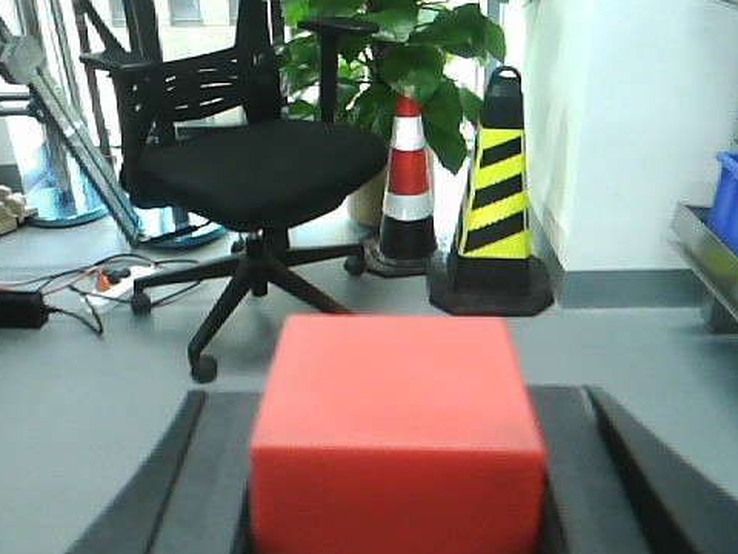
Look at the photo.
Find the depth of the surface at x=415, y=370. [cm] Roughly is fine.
9
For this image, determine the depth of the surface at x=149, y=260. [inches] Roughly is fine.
90
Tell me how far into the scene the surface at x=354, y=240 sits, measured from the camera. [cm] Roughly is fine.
236
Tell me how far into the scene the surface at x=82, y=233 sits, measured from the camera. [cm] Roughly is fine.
251
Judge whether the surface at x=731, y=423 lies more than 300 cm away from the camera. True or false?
False.
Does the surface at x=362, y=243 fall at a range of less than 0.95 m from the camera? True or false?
False.
